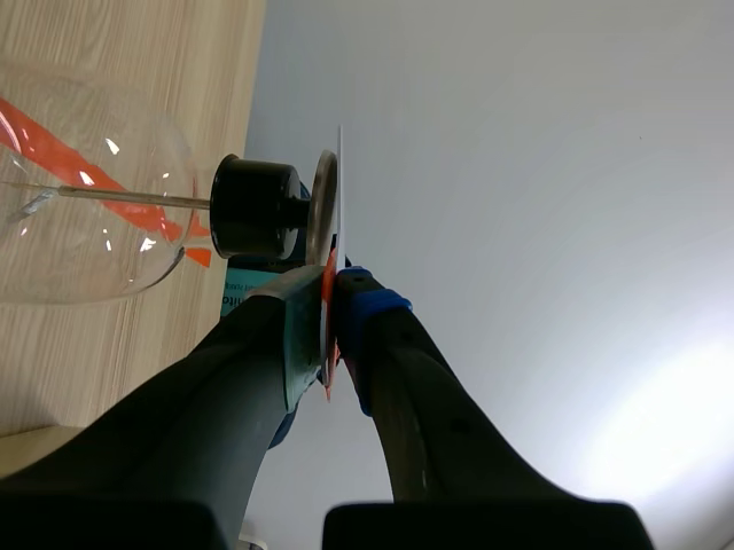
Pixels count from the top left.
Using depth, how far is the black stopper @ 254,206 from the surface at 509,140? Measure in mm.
863 mm
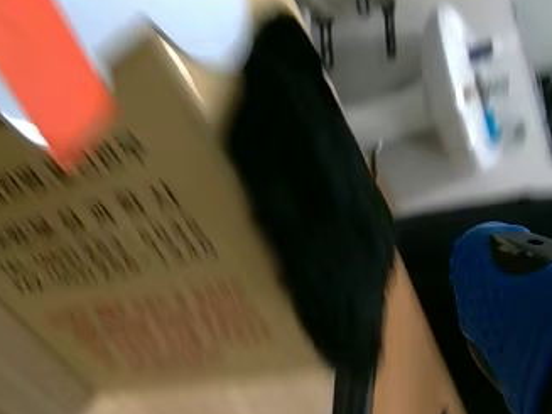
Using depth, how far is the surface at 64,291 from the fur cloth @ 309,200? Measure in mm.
83 mm
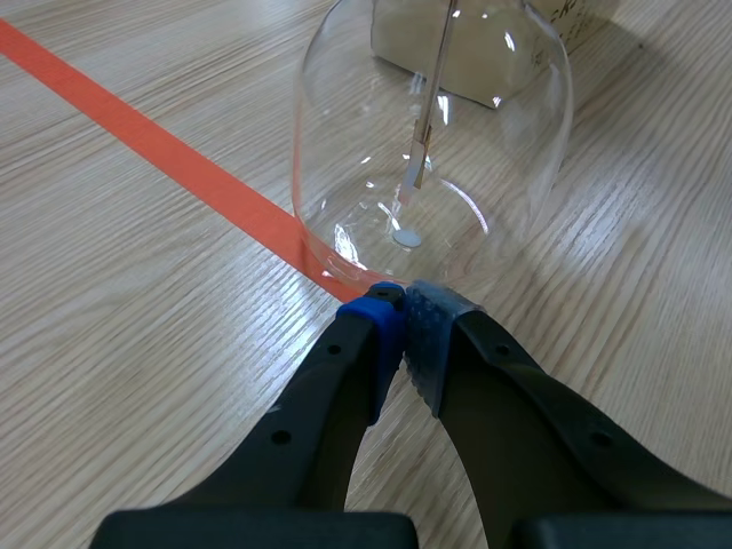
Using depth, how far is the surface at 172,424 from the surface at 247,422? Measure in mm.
24 mm
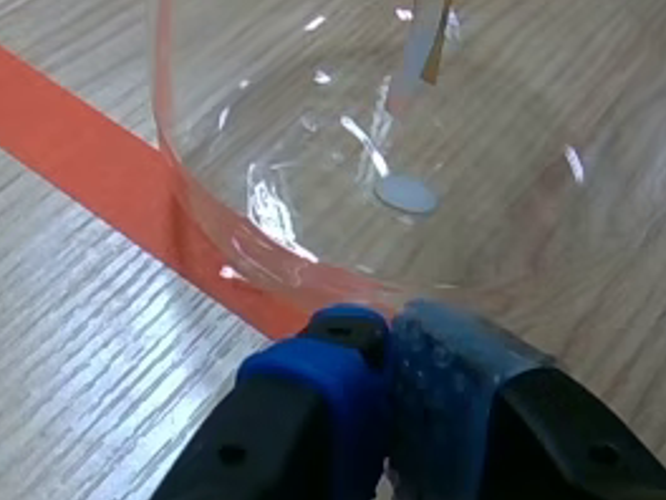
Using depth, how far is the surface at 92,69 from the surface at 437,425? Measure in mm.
133 mm
